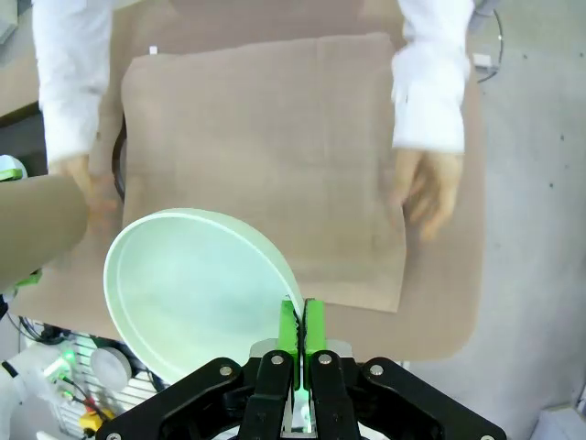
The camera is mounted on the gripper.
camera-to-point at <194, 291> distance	17.8 cm
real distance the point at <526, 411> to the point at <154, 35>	225.2 cm
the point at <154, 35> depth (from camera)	44.3 cm
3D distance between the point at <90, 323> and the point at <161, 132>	37.9 cm
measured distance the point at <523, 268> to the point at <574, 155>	62.1 cm
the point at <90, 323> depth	52.4 cm
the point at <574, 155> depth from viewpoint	116.8 cm
